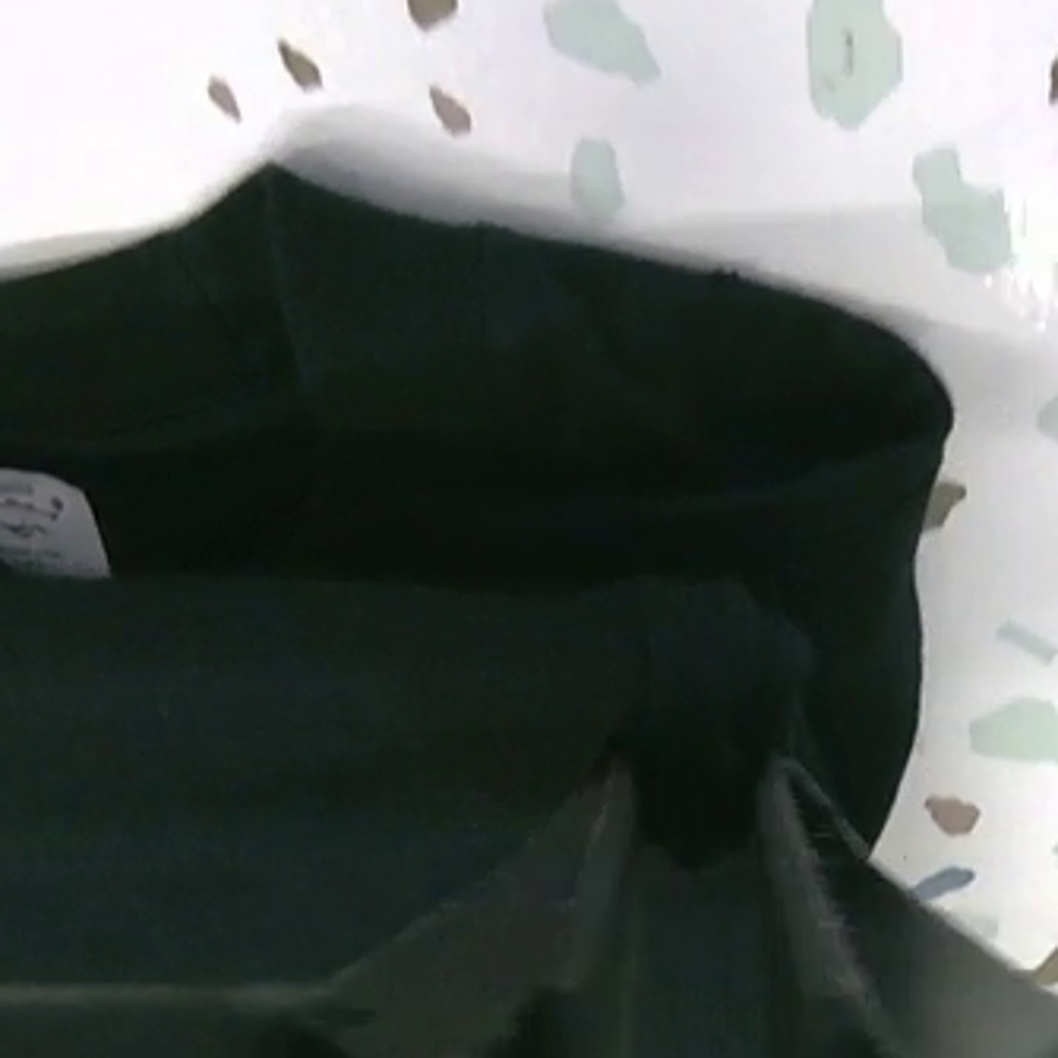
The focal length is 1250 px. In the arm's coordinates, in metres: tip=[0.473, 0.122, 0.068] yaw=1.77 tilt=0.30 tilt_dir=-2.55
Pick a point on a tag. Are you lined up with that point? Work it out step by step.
Tag: pixel (17, 522)
Spot straight below the gripper: (692, 772)
Error right in the image ≈ -0.119 m
Error up in the image ≈ -0.003 m
Image right, in the arm's axes = (cos(yaw), sin(yaw)) = (cos(1.77), sin(1.77)) = (-0.198, 0.980)
Image up, in the arm's axes = (-sin(yaw), cos(yaw)) = (-0.980, -0.198)
Move = error right * image right + error up * image up = -0.119 * (-0.198, 0.980) + (-0.003) * (-0.980, -0.198) = (0.027, -0.116) m
Target = tip + move = (0.473, 0.122) + (0.027, -0.116) = (0.500, 0.006) m
Distance to move = sqrt(0.027^2 + (-0.116)^2) = 0.119 m
Lined up (within 0.02 m)? 0.119 >= 0.02, so no
